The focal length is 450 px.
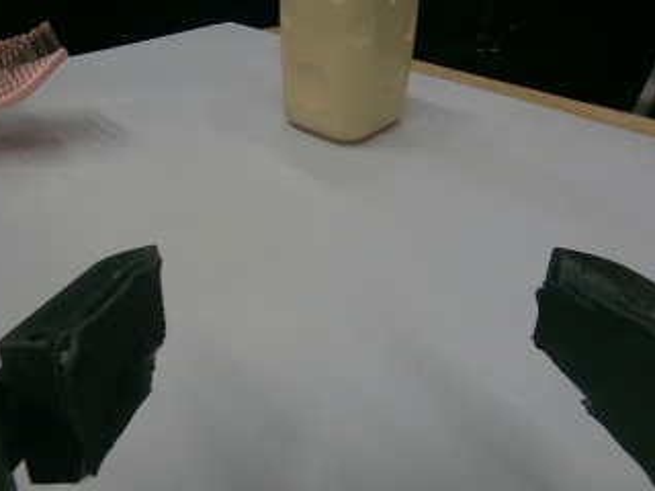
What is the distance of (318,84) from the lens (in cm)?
32.2

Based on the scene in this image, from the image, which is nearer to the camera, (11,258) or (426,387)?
(426,387)

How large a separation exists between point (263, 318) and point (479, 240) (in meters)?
0.131

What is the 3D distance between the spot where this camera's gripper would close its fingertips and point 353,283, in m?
0.115

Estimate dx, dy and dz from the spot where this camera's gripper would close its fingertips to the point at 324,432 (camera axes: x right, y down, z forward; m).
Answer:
(-0.004, 0.063, 0.051)

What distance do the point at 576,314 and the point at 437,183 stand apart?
230mm

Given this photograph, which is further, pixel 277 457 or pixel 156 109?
pixel 156 109

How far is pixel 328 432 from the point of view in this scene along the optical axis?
164 mm

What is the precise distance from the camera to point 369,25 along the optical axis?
28.9 centimetres

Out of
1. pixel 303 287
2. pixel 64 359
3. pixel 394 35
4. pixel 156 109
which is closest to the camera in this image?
pixel 64 359

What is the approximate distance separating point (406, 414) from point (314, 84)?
0.794 feet

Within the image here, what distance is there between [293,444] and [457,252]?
138 millimetres

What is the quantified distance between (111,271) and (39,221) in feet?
0.758

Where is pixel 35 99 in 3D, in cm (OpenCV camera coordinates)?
(-28.4, -14.2, 41.5)

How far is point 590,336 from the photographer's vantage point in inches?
3.11

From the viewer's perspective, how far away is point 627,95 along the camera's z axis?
1.497m

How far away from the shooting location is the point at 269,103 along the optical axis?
410 millimetres

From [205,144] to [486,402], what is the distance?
0.884 ft

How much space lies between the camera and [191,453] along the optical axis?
156 millimetres

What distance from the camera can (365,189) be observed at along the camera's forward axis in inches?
11.67

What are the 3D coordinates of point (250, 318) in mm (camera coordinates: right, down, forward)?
(-36, 34, 206)

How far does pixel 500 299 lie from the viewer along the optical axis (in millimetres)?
220

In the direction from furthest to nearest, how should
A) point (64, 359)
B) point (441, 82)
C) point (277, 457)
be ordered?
point (441, 82) > point (277, 457) > point (64, 359)

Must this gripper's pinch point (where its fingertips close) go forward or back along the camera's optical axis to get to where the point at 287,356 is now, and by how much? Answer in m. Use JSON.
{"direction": "forward", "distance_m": 0.077}

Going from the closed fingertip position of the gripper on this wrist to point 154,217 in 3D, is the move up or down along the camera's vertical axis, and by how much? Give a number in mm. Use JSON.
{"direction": "up", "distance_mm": 23}

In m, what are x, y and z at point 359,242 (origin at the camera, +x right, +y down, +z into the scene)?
(0.018, -0.002, 0.252)
